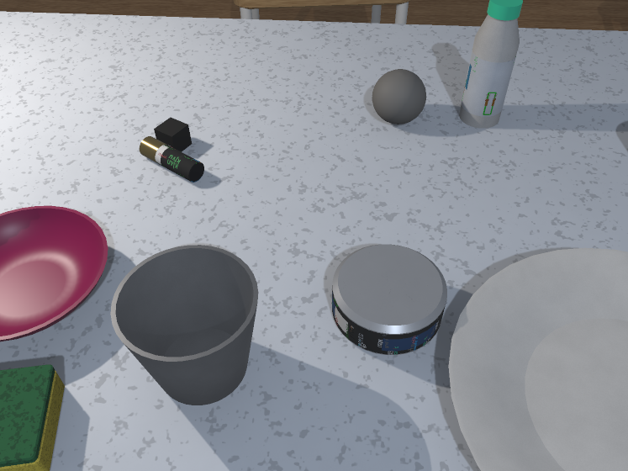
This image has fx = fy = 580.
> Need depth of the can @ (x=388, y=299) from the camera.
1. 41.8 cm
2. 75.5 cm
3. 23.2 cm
1
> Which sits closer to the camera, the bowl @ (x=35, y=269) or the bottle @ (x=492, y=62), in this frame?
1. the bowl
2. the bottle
1
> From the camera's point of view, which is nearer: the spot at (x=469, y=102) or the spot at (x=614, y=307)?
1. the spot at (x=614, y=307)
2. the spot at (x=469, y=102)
1
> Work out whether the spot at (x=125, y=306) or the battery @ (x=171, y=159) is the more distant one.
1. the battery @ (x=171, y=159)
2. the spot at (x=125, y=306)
1
